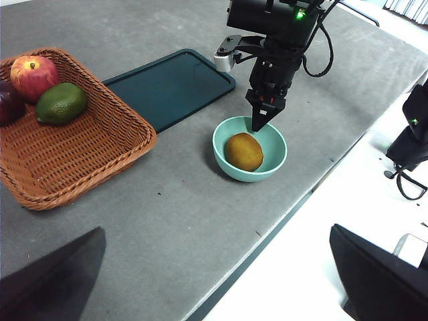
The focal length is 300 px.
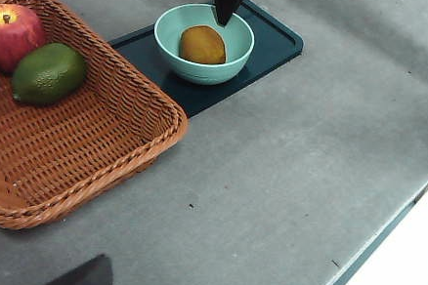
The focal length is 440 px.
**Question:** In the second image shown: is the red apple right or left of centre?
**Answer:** Left

